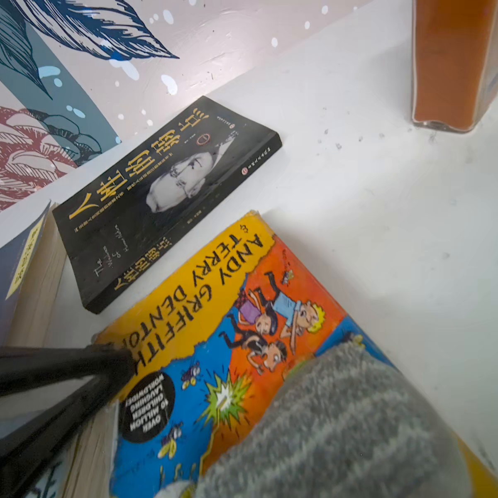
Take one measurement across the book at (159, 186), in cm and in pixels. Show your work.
Real size ≈ 19.2 cm
Edge pixels: (72, 265), (240, 115)
Size in pixels = √((240 - 72)² + (265 - 115)²) = 225 px
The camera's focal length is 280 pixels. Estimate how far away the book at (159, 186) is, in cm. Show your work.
Distance from the camera = focal length · real size / size in pixels = 280 · 19.2 / 225 = 23.9 cm
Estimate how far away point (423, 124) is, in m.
0.187
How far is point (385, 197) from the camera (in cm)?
16.8
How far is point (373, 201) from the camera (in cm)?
17.0
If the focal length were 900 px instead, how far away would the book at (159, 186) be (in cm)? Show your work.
Distance from the camera = focal length · real size / size in pixels = 900 · 19.2 / 225 = 76.8 cm
